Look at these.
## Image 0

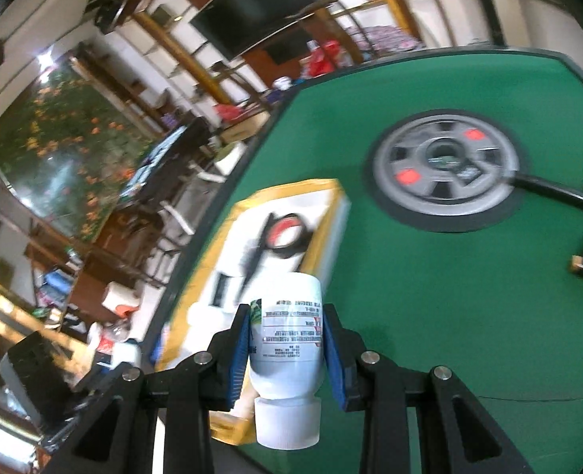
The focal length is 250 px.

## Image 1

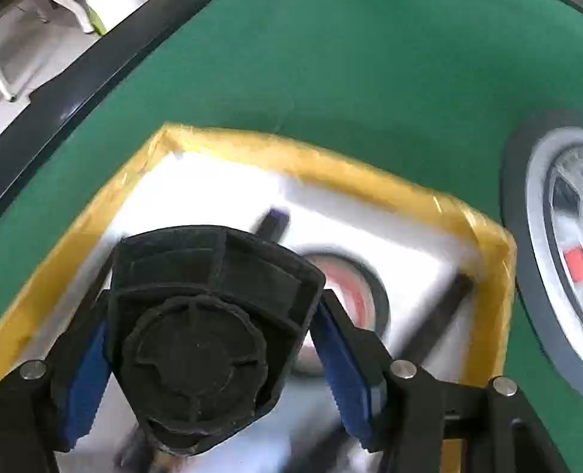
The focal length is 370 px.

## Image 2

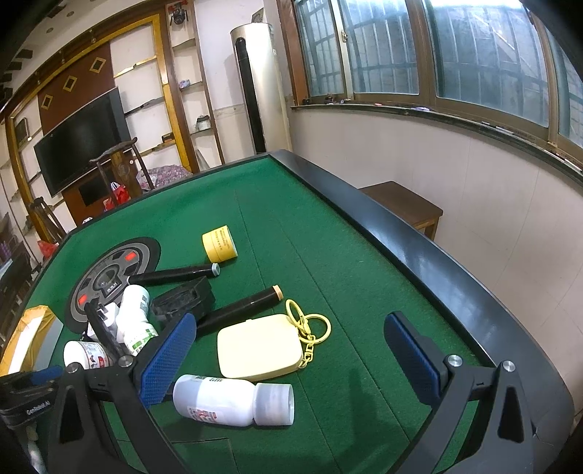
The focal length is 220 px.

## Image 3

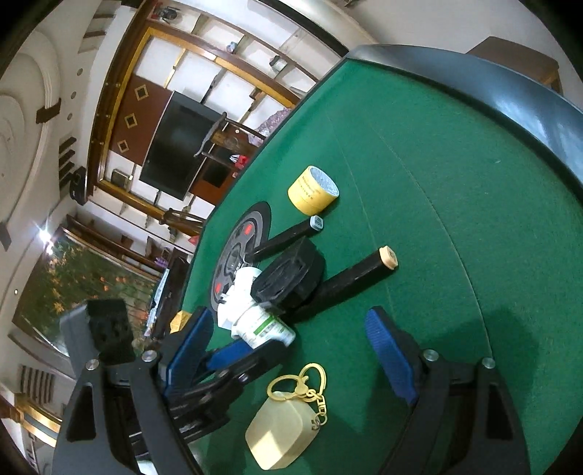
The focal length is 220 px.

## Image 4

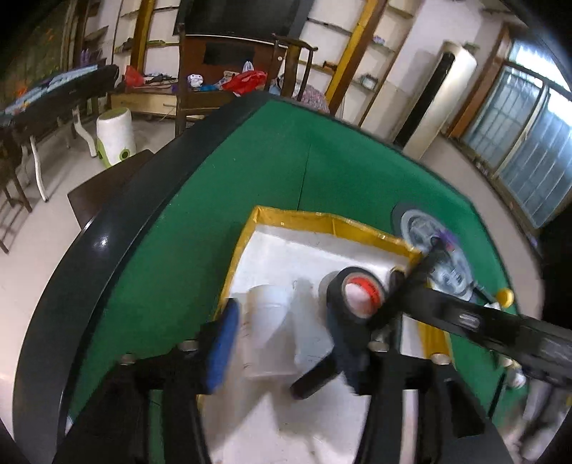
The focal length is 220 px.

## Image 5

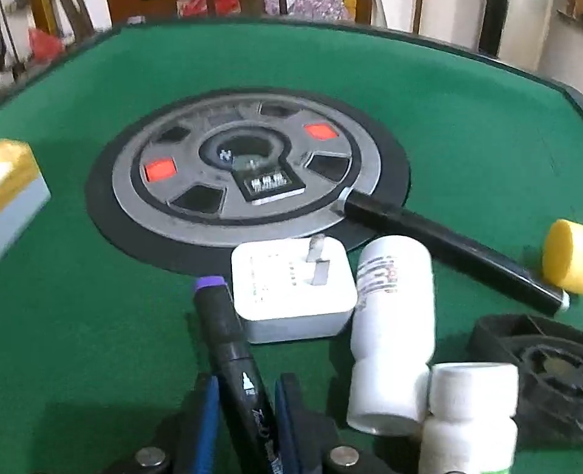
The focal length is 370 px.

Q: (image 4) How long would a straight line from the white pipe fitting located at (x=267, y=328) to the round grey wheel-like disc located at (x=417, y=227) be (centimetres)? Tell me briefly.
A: They're about 31.2 cm apart.
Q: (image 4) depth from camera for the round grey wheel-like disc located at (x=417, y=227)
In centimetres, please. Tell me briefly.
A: Looks like 31.7 cm.
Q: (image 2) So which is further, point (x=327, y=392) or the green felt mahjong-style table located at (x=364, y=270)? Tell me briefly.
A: The green felt mahjong-style table located at (x=364, y=270), it's more distant.
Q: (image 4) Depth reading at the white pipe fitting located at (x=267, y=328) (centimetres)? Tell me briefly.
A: 12.7 cm or so.
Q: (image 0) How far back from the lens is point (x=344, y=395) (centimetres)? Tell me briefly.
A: The camera is 6.6 cm from point (x=344, y=395).
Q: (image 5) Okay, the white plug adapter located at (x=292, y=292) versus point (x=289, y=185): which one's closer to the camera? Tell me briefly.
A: The white plug adapter located at (x=292, y=292), by the look of it.
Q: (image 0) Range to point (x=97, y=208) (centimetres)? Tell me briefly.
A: Roughly 227.6 cm from the viewpoint.
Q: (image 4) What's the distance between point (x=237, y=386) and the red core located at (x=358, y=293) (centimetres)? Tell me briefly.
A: About 12.6 cm.
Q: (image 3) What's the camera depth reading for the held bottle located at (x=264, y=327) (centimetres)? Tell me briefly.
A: 16.0 cm from the camera.
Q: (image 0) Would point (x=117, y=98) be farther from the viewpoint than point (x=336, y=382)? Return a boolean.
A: true
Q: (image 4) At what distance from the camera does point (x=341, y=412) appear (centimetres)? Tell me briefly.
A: Roughly 12.0 cm from the viewpoint.
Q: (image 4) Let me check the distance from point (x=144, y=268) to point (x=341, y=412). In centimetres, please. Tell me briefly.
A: About 18.6 cm apart.
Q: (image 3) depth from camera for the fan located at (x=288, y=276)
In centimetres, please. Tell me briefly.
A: That's 16.3 cm.
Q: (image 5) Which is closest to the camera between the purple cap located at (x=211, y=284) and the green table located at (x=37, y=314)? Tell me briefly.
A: The purple cap is closest.
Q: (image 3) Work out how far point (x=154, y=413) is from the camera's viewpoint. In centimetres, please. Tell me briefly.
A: Close to 4.1 cm.
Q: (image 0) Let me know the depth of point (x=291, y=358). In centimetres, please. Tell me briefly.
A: Around 9.6 cm.
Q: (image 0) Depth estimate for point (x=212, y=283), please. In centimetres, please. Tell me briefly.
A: About 34.5 cm from the camera.
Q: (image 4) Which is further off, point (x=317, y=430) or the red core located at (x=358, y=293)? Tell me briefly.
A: The red core located at (x=358, y=293) is deeper.
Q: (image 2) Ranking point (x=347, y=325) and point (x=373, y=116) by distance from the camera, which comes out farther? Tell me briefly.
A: Point (x=373, y=116).
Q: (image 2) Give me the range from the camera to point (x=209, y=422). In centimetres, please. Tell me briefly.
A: Its depth is about 11.5 cm.
